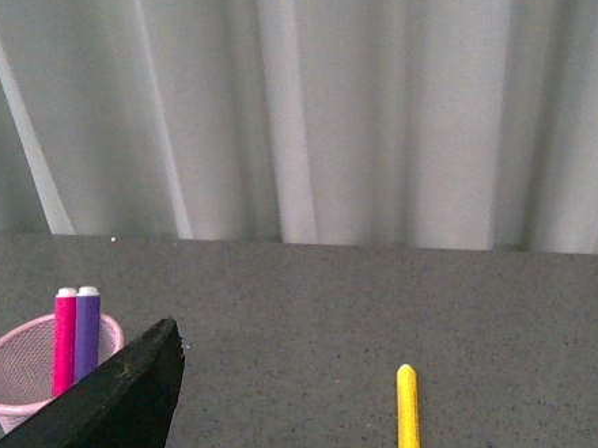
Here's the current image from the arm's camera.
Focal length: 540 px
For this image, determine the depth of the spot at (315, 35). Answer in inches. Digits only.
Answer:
20.8
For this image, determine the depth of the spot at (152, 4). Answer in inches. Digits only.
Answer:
20.9
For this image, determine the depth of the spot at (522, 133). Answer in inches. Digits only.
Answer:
22.4
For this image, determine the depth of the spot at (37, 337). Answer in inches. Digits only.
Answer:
15.4
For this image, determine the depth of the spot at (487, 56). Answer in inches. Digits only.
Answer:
20.2
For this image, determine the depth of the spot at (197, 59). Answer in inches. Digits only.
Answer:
22.5
